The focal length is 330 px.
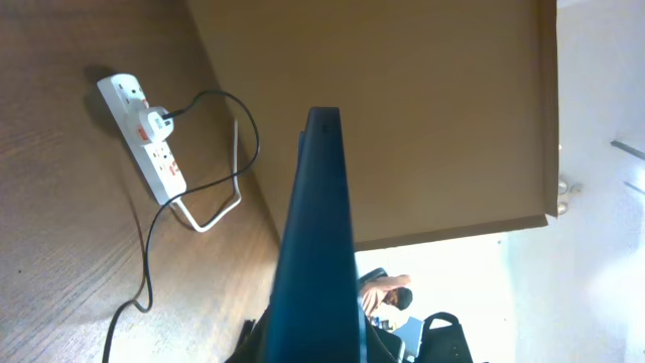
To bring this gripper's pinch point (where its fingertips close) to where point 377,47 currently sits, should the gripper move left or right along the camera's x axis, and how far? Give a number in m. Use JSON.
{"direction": "right", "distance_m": 0.132}

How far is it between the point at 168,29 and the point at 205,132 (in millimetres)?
222

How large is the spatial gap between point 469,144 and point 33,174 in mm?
865

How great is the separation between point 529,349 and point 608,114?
2.286 m

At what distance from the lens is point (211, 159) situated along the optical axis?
0.732m

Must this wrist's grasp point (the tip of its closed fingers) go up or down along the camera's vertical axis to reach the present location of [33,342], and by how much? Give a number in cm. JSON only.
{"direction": "down", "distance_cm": 12.3}

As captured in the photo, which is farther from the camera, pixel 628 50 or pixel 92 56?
pixel 628 50

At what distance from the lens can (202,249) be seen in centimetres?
62.6

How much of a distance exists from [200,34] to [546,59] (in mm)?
827

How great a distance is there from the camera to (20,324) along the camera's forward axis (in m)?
0.310

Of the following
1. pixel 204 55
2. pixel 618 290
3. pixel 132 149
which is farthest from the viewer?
pixel 618 290

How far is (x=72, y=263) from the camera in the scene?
370 millimetres

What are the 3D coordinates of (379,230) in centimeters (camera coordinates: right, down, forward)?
(17.2, 14.8, 100.2)

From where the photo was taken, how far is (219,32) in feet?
2.684

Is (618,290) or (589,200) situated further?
(618,290)

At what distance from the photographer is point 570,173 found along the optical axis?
249.5cm

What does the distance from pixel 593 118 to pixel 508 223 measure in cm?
205.0

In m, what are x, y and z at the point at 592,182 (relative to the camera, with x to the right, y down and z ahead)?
(2.067, 0.000, 2.490)

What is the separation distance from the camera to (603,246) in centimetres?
266.4

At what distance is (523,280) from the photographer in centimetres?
290.0

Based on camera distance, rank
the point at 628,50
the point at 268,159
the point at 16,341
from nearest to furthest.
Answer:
1. the point at 16,341
2. the point at 268,159
3. the point at 628,50

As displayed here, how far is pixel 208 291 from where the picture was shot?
0.614 metres

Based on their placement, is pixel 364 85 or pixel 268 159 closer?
pixel 364 85

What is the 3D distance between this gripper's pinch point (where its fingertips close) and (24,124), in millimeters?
427

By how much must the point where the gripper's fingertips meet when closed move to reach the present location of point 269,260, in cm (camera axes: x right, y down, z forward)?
(-15.2, 19.1, 83.9)

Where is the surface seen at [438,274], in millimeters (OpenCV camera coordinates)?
(1058, 848, 2987)

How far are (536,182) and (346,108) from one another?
0.551 m
